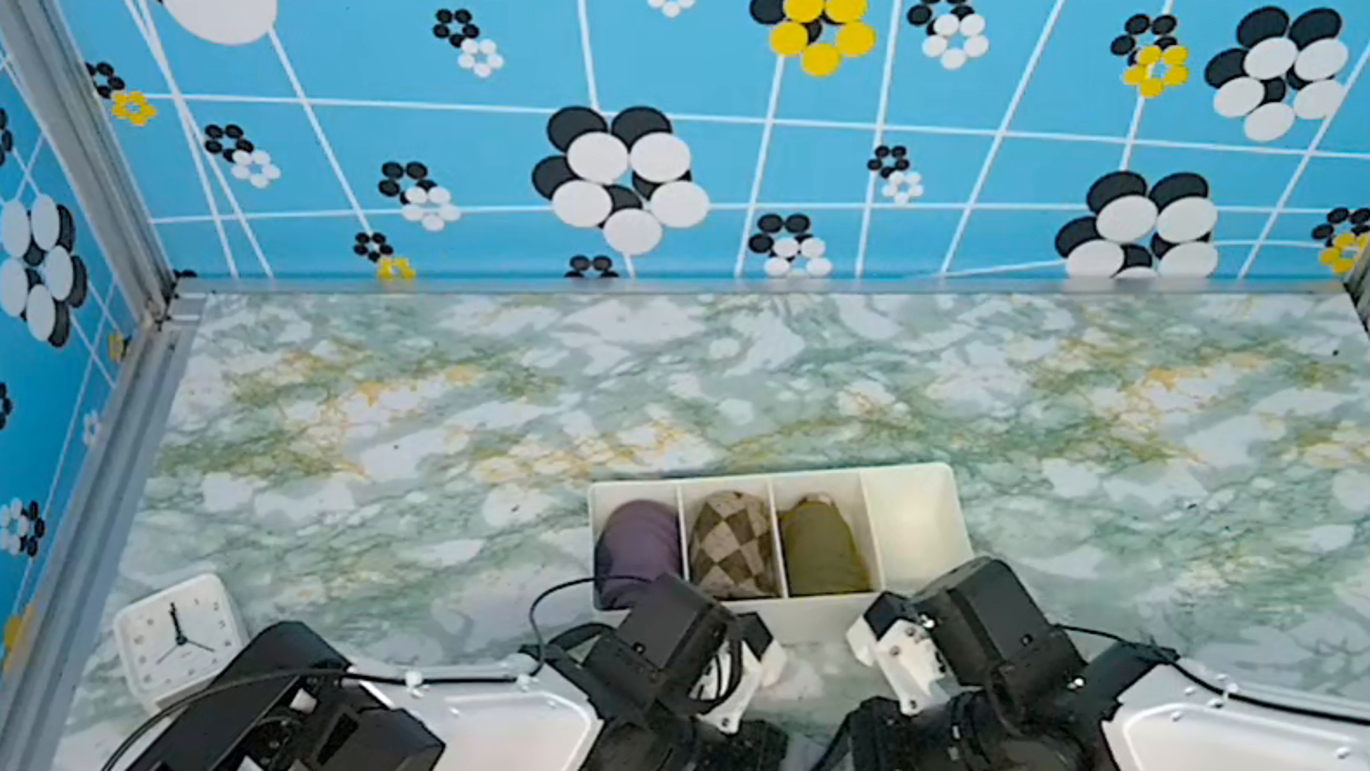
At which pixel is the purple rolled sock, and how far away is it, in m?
(641, 544), 0.982 m
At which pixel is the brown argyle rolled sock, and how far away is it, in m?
(731, 532), 0.982 m
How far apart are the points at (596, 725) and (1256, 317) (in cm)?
82.4
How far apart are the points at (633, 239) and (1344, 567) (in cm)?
68.2
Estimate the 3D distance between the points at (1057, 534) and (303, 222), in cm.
74.3
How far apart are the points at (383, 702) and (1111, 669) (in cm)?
38.9
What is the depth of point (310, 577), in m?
1.030
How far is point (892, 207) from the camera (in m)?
1.198
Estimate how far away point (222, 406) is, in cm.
113.9
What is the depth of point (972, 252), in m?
1.236
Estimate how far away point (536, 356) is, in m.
1.174
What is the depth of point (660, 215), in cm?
121.1
